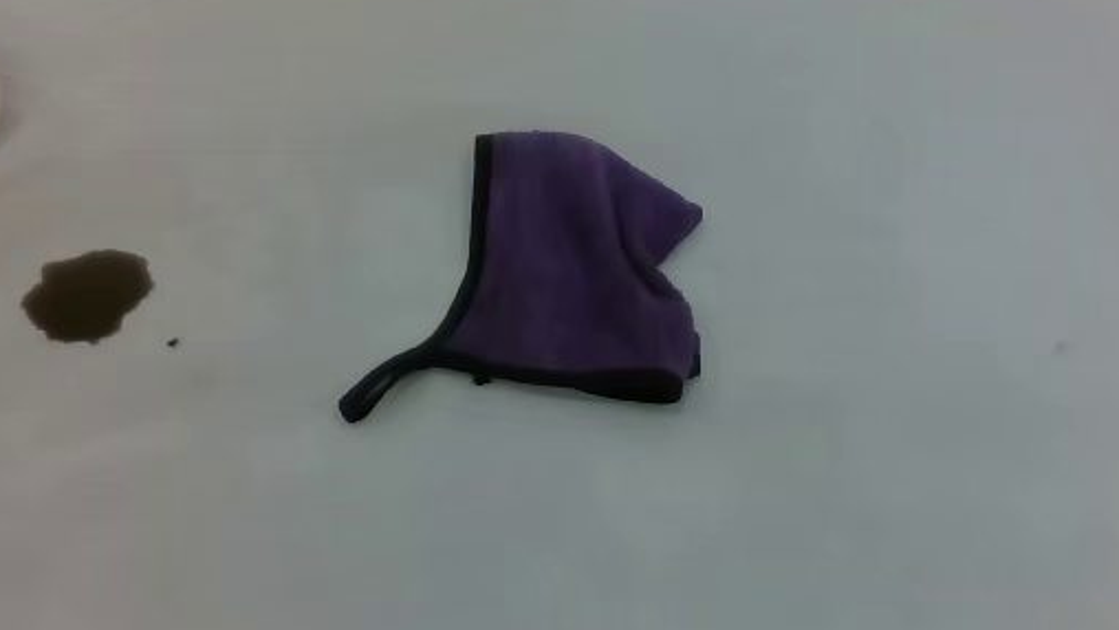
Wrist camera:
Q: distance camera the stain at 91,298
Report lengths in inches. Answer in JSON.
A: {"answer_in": 23.0}
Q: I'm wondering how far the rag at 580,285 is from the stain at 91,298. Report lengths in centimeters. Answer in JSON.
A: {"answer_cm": 21.1}
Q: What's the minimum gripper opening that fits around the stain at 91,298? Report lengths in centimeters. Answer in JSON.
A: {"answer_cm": 5.3}
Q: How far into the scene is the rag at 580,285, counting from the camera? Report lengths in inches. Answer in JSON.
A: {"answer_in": 22.8}
